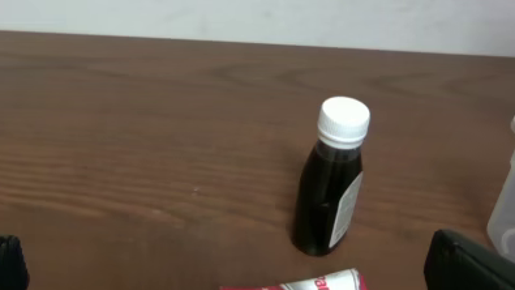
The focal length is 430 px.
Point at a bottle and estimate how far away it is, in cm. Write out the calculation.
Pixel: (333, 173)
Endpoints: (304, 169), (361, 185)
Span in the image = √((361 − 304)² + (185 − 169)²) = 59 px
Real span ≈ 3.8 cm
Distance = focal length × real span / span in the image = 430 × 3.8 / 59 = 27.7 cm
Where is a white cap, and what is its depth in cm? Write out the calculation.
Pixel: (344, 114)
Endpoints: (344, 97), (344, 148)
Span in the image = 148 − 97 = 51 px
Real span ≈ 3.2 cm
Distance = focal length × real span / span in the image = 430 × 3.2 / 51 = 27.0 cm
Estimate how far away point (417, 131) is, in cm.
43.3
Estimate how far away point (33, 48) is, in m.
0.592
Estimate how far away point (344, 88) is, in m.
0.508
